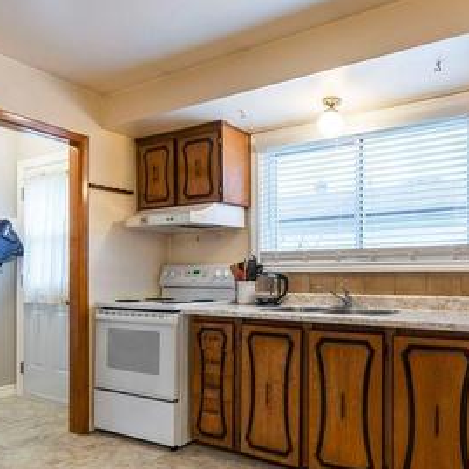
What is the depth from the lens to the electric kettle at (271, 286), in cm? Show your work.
Opposite edges: (271, 272), (271, 305)
Physical span across the view ≈ 24.4 cm
Apparent span = 305 − 272 = 33 px
Focal length ≈ 450 px
Depth = focal length × physical span ÷ apparent span = 450 × 24.4 ÷ 33 = 332.7 cm
